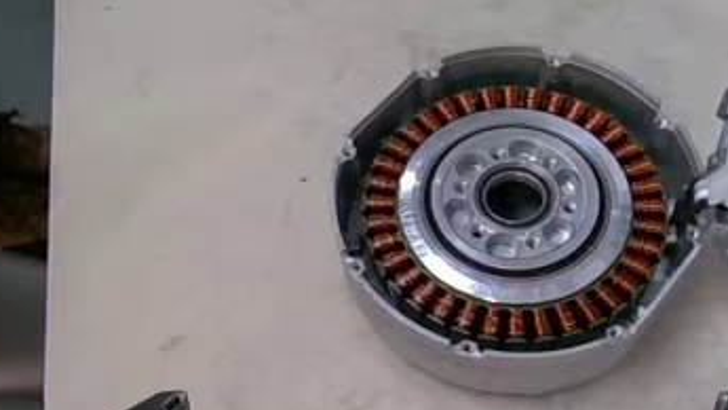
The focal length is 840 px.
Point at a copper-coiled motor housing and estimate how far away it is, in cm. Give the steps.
Pixel: (511, 184)
Opposite edges: (338, 221), (672, 221)
Size in the image = 672 − 338 = 334 px
True size ≈ 8.3 cm
Distance = focal length × true size ÷ size in the image = 840 × 8.3 ÷ 334 = 20.9 cm
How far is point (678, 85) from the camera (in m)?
0.250
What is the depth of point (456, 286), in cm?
19.9
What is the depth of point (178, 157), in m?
0.250
